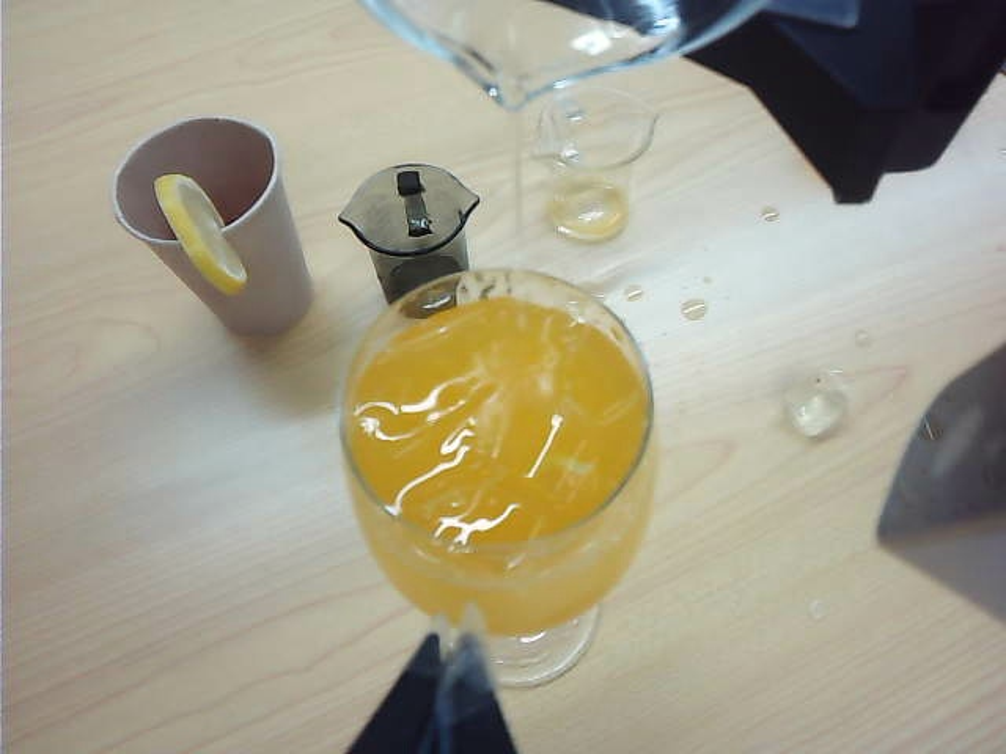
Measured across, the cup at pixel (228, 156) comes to sixty-two millimetres.
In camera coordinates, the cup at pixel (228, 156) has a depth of three hundred fifty millimetres.
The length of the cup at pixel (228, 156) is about one hundred four millimetres.
